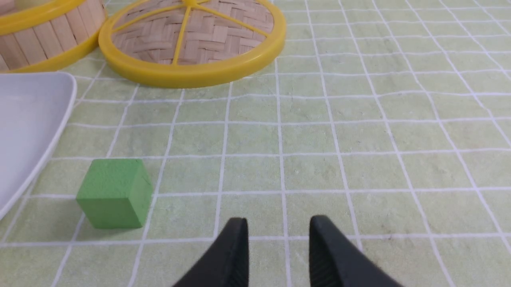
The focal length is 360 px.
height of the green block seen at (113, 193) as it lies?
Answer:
~35 mm
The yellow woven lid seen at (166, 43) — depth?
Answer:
~396 mm
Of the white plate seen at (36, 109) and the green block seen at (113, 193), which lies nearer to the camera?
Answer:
the green block
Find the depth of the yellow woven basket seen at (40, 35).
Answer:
~379 mm
